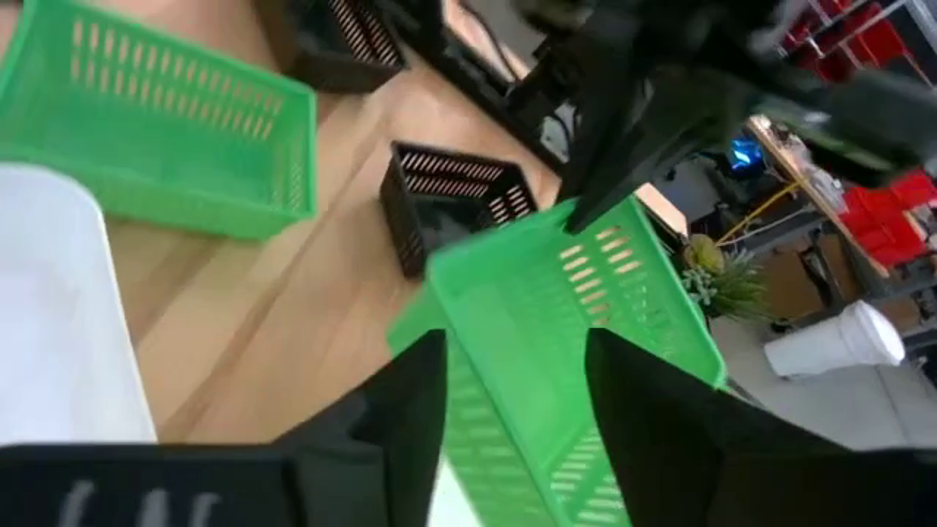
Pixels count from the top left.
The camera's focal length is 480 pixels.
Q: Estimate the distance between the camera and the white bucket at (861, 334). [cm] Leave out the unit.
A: 257.7
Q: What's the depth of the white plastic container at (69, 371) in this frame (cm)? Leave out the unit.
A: 22.7
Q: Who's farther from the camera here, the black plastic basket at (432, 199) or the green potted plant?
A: green potted plant
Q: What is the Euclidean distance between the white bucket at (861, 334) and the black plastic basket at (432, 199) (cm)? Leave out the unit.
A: 308.0
